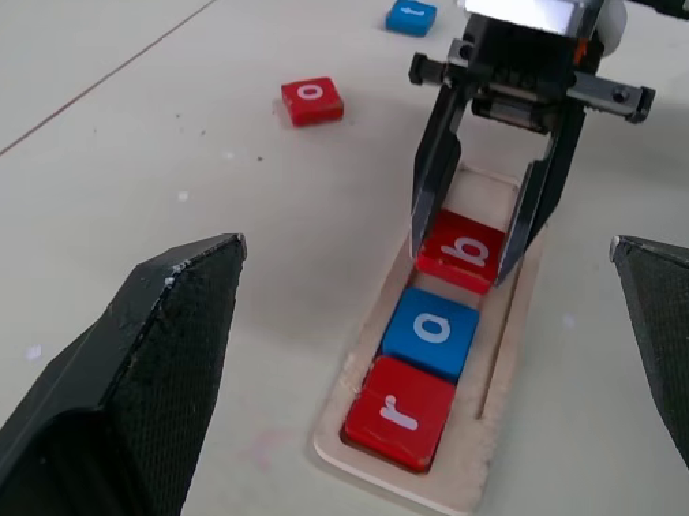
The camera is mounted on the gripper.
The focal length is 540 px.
> would the blue block at (430, 329) be more than 2 centimetres across
(Y/N)
Y
